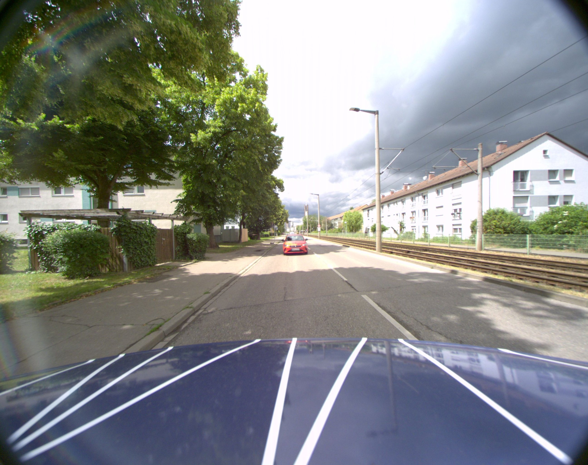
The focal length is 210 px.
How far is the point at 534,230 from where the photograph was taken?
1497 cm

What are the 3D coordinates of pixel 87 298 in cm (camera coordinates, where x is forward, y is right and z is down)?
(501, -505, 155)

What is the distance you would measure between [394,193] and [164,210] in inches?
2078

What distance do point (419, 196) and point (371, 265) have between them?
3246 centimetres

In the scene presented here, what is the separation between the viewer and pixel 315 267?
9.93 m

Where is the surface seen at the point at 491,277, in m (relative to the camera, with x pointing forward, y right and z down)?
(7.19, 6.85, 1.49)

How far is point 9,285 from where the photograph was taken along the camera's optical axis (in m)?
5.82

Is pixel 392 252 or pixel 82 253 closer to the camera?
pixel 82 253

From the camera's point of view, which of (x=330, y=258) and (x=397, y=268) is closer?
(x=397, y=268)

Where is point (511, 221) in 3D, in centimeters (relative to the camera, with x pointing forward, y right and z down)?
(1697, 1782, -112)

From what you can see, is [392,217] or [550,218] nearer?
[550,218]

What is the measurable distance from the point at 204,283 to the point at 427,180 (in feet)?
154

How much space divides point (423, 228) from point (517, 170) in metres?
14.3

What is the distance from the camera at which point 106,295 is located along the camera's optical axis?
5.40 m

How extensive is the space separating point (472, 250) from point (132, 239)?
66.8 ft

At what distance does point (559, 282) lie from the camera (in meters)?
6.69

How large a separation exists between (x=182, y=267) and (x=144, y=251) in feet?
6.03

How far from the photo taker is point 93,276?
695 centimetres

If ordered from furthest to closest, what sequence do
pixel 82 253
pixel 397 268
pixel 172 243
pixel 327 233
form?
pixel 327 233 → pixel 172 243 → pixel 397 268 → pixel 82 253

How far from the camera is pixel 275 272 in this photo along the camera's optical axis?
8.88 metres

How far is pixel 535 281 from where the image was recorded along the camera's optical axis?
6805 millimetres

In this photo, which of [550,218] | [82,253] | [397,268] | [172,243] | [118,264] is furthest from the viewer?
[550,218]

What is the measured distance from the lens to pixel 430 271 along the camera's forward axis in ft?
26.0
